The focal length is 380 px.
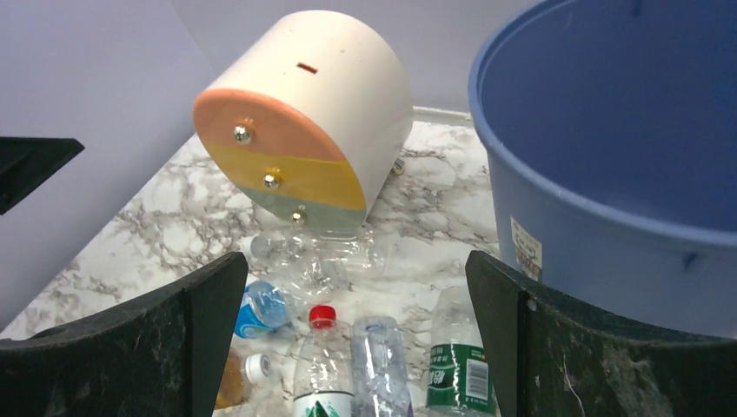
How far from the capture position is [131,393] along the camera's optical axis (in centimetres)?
7.8

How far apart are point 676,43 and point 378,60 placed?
0.914ft

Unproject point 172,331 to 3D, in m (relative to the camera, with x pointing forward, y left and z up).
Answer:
(0.093, 0.050, -0.030)

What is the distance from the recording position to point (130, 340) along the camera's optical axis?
3.03 inches

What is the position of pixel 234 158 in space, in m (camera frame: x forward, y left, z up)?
(0.472, 0.172, 0.066)

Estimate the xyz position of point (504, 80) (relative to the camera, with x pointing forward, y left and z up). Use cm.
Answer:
(29.2, -10.4, 10.2)

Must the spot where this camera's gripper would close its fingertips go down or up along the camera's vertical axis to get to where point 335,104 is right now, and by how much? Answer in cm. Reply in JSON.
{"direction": "up", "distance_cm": 12.7}

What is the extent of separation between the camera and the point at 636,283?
204 mm

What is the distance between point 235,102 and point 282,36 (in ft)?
0.360

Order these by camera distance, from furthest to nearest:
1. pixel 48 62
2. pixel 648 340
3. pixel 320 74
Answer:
pixel 48 62
pixel 320 74
pixel 648 340

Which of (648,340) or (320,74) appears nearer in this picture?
(648,340)

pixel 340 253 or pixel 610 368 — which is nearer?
pixel 610 368

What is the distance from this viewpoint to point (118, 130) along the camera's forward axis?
0.753 meters

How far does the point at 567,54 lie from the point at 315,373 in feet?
1.320

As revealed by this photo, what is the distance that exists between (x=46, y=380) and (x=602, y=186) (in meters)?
0.510

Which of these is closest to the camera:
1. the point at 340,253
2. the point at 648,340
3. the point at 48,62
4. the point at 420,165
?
the point at 648,340

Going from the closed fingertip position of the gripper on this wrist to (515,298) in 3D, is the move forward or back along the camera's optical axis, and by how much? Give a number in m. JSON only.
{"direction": "back", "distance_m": 0.050}

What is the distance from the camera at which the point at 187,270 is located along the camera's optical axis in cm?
59.7

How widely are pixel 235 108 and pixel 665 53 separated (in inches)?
15.58

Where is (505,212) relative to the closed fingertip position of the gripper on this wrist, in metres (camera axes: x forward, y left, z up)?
(0.112, -0.100, 0.017)

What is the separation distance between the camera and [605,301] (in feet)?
0.758

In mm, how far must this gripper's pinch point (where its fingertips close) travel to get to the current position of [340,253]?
390

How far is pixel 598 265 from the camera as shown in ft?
0.674

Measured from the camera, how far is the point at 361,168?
41.6 centimetres

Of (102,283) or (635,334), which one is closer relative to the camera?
(635,334)

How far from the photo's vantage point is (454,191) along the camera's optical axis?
1.793 feet

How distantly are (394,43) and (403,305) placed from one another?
41.3cm
